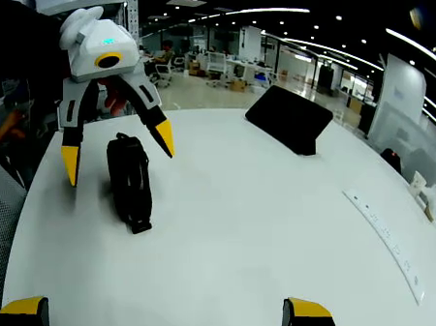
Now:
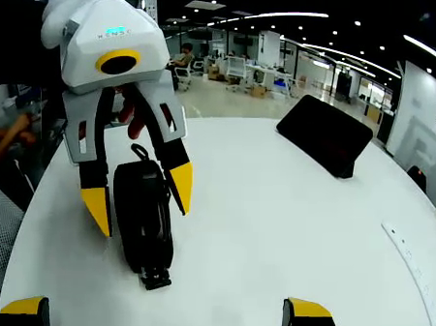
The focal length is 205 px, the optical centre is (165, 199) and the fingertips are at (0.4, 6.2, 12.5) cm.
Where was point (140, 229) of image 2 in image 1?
[127, 180]
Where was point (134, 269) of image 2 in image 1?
[122, 218]
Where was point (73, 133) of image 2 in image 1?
[64, 108]
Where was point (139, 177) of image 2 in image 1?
[124, 146]
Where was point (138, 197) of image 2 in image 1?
[124, 158]
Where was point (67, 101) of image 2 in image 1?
[65, 86]
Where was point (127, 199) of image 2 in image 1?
[116, 161]
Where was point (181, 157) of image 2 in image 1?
[161, 117]
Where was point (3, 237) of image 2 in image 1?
[9, 217]
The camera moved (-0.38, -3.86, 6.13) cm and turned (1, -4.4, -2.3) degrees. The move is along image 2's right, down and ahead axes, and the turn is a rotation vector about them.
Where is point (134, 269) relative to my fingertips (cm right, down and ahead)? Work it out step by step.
In image 1: (122, 218)
Lens distortion: small
Without the rotation = (122, 218) rotated by (-1, 4.4, 2.3) degrees = (137, 220)
Parallax in y = 220 - 269 = -49 px
Pixels from centre = 220 - 199 = 21 px
Depth = (focal length * move down - pixels from centre * move ahead) / parallax = (205 * (-3.86) - 21 * 6.13) / (-49) = (-791.3 - 128.73) / (-49) = -920.03 / (-49) = 18.8 cm
Right of the camera ~ -3.0 cm
Down from the camera ~ 6.8 cm
From the fingertips = (right, down, depth) - fingertips = (-3.0, 6.8, 18.8) - (0.4, 6.2, 12.5) = (-3.4, 0.6, 6.3) cm
Is that point where the fingertips would close? no
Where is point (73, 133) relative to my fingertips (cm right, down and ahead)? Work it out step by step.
In image 1: (64, 108)
Lens distortion: too large to triangulate
Estimated depth ~ 15.3 cm
Right of the camera ~ -7.7 cm
Down from the camera ~ -5.6 cm
From the fingertips = (right, down, depth) - fingertips = (-7.7, -5.6, 15.3) - (0.4, 6.2, 12.5) = (-8.1, -11.8, 2.8) cm
Is that point where the fingertips would close? no
